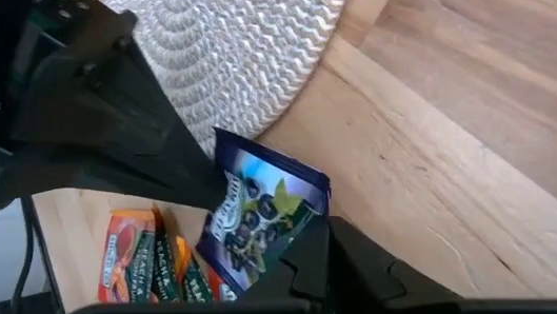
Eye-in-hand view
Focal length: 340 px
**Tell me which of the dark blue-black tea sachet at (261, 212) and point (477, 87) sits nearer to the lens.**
point (477, 87)

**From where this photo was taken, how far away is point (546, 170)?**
0.076 m

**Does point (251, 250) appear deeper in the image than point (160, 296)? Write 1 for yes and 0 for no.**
0

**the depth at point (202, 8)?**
0.163 m

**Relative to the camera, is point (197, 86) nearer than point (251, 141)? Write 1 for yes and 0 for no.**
0

